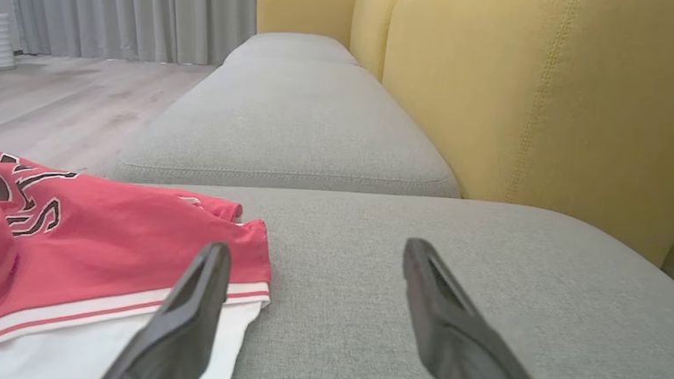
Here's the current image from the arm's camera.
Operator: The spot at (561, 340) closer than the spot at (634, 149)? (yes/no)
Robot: Yes.
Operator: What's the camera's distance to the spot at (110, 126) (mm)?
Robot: 1888 mm.
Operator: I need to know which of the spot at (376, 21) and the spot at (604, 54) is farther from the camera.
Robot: The spot at (376, 21).
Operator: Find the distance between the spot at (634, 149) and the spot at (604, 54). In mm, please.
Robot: 142 mm.
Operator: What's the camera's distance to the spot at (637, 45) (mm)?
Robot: 551 mm.
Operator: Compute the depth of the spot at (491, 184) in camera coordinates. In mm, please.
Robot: 664 mm.
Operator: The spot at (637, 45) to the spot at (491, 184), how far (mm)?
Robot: 245 mm.
